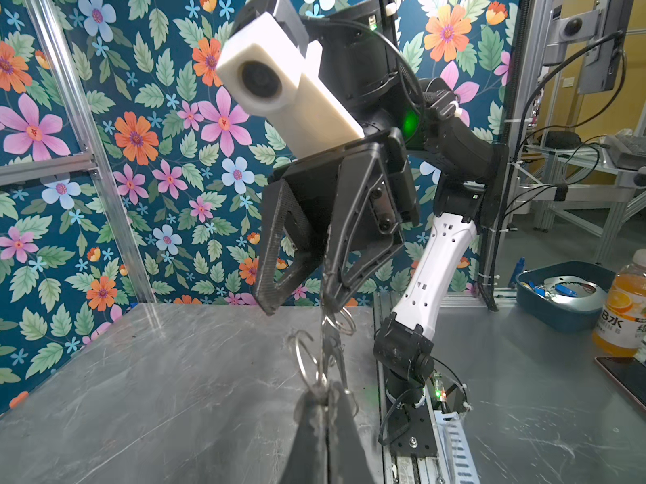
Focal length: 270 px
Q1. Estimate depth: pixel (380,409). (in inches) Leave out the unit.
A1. 18.5

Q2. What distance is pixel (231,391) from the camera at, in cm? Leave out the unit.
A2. 52.6

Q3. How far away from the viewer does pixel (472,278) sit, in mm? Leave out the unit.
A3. 719

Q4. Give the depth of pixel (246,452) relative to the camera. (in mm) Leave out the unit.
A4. 427

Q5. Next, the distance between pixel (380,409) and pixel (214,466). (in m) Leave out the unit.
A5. 0.276

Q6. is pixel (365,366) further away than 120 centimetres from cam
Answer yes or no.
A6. No.

